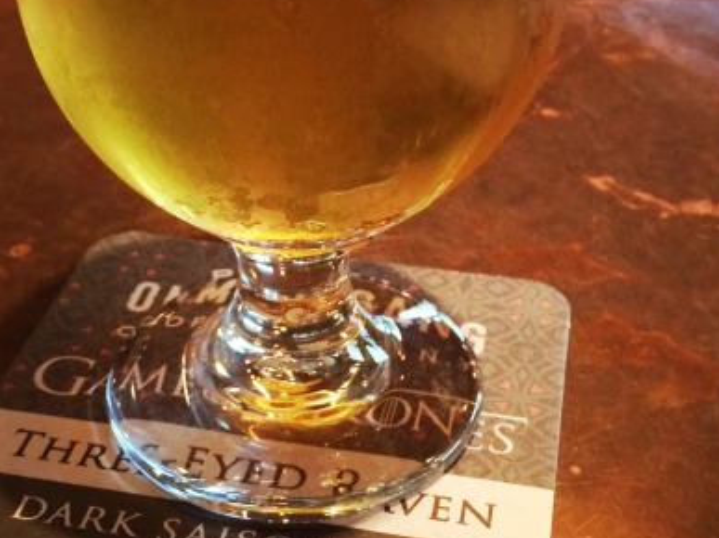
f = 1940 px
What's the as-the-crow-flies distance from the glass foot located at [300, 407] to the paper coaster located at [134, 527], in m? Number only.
0.043
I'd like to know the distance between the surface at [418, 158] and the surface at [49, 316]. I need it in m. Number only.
0.091
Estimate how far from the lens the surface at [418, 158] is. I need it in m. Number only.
0.313
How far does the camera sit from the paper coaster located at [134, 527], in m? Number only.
0.318
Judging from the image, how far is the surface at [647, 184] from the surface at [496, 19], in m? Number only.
0.112
